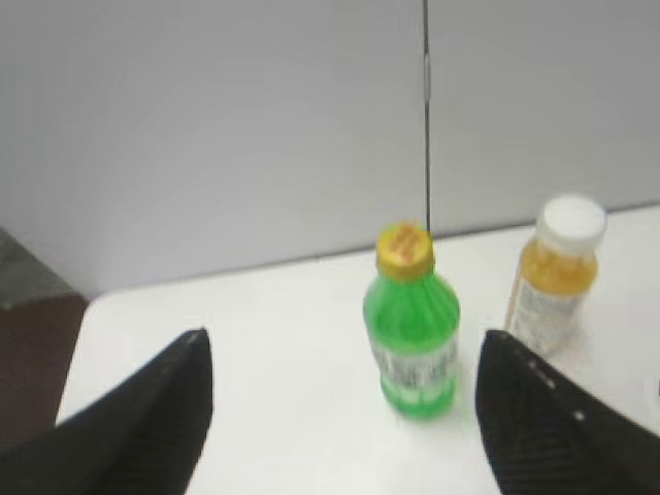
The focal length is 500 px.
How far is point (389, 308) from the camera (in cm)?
30.7
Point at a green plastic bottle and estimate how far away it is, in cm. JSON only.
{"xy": [413, 326], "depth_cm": 30.8}
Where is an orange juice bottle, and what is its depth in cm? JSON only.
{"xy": [555, 276], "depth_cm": 35.8}
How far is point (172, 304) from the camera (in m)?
0.577
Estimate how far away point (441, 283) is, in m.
0.312
